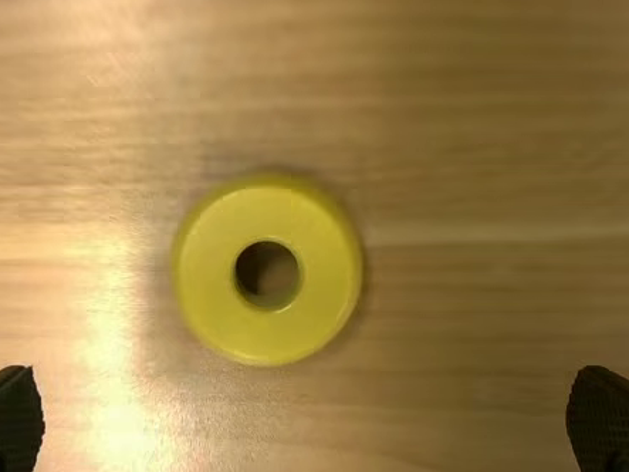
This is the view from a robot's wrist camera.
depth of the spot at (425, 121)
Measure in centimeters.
14.2 centimeters
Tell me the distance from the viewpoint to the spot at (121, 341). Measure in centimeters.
14.4 centimeters
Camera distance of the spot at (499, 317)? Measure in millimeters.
150 millimeters
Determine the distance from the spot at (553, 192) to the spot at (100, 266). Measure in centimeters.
11.9 centimeters
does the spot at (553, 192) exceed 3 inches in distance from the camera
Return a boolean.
true
